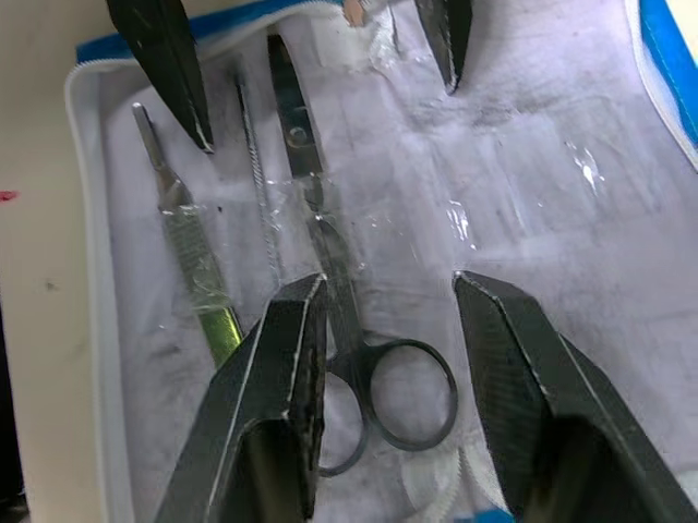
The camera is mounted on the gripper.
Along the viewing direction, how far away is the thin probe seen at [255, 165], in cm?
Approx. 12.6 cm.
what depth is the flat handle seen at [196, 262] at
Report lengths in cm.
Approx. 11.9 cm.
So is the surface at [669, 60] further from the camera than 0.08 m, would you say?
Yes.
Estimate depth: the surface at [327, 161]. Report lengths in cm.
Approx. 12.6 cm.
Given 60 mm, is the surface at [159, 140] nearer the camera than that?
No.
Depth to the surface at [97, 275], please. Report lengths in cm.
Approx. 12.1 cm.
